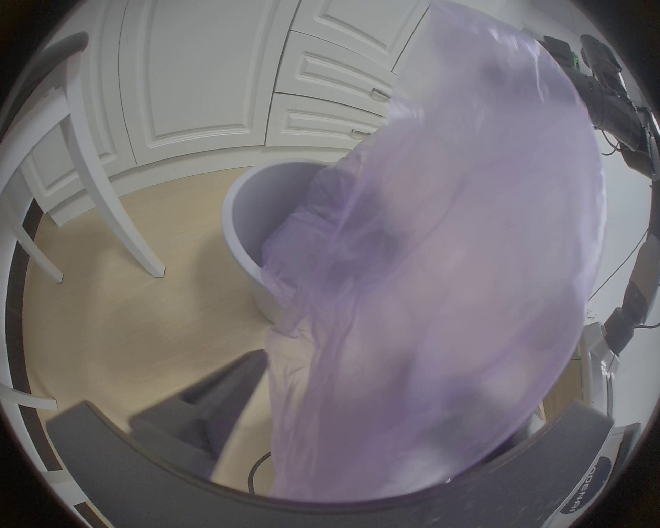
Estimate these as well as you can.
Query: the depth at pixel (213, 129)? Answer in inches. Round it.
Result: 15 in.
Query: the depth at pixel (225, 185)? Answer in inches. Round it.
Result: 19 in.
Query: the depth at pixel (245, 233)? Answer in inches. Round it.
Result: 9 in.
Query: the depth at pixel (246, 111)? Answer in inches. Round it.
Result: 15 in.
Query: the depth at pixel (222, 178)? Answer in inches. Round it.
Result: 19 in.
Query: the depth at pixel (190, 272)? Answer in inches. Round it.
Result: 13 in.
